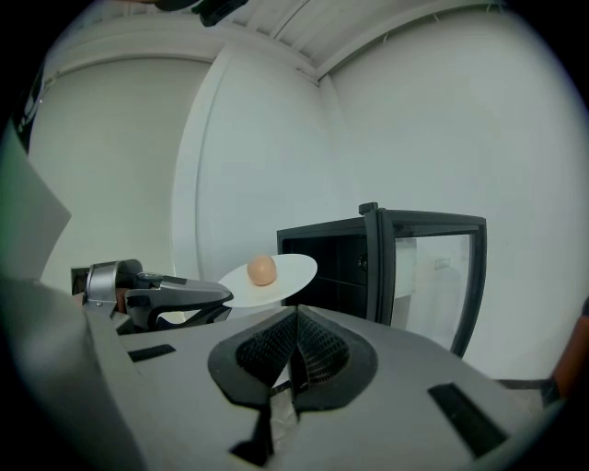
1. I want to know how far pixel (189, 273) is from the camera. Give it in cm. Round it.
47
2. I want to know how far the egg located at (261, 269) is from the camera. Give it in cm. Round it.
16
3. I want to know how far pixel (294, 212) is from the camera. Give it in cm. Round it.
78
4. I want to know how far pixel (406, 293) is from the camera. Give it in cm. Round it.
22
